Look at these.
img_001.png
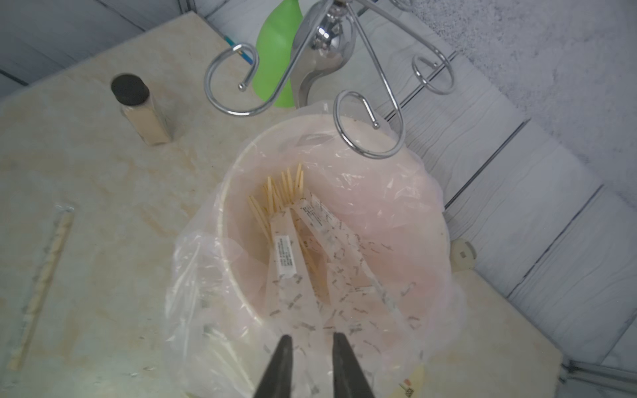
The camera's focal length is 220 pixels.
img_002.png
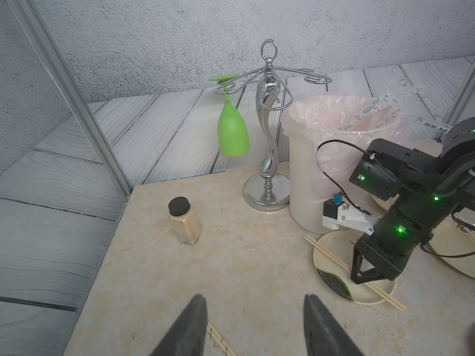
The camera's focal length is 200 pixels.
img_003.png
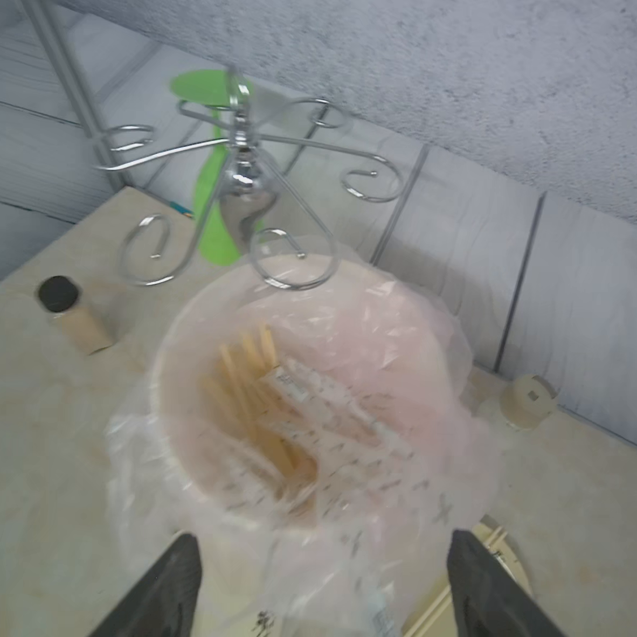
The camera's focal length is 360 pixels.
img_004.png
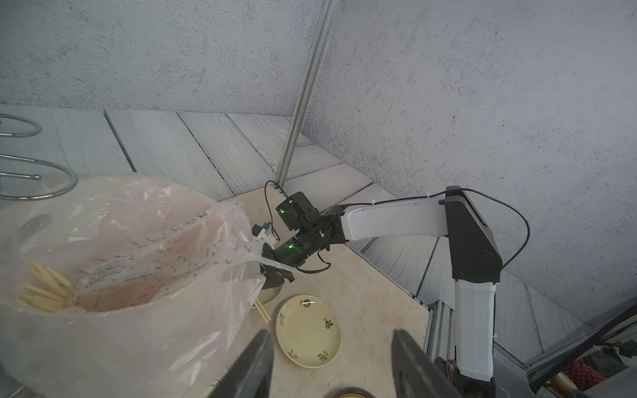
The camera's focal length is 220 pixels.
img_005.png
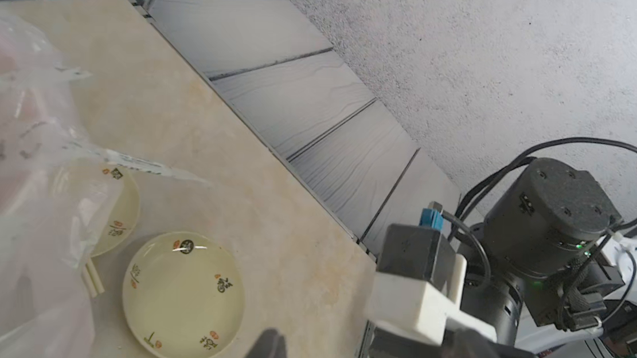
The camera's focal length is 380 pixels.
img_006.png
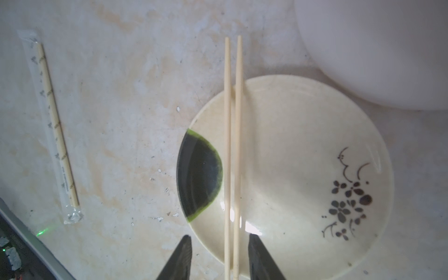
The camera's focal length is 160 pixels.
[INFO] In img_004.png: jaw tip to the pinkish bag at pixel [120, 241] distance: 0.31 m
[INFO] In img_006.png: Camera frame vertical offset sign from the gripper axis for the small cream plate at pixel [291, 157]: up
